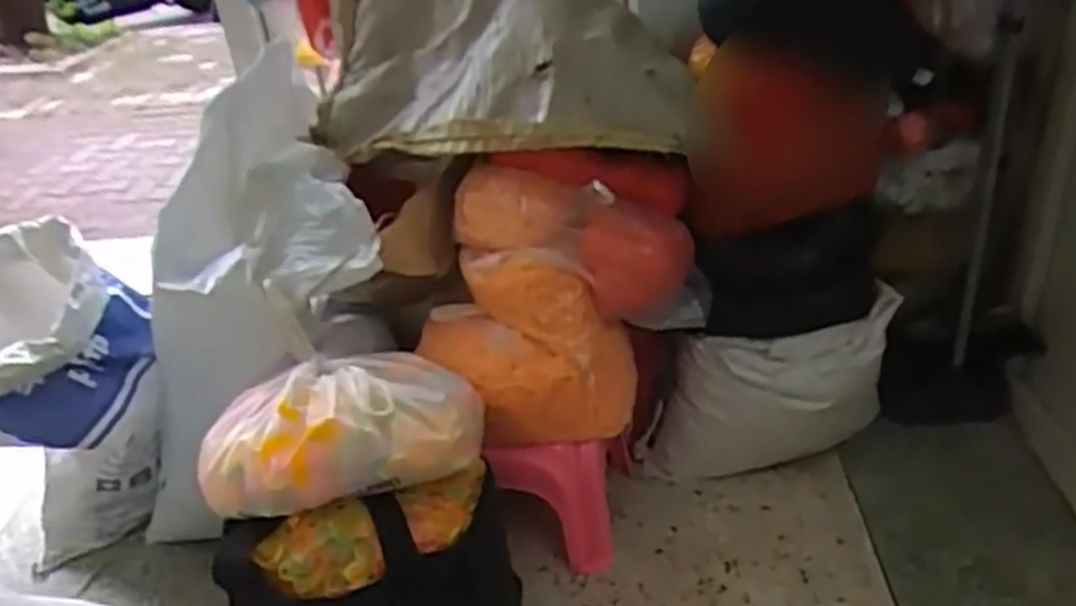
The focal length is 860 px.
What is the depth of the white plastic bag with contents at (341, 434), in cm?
120.3
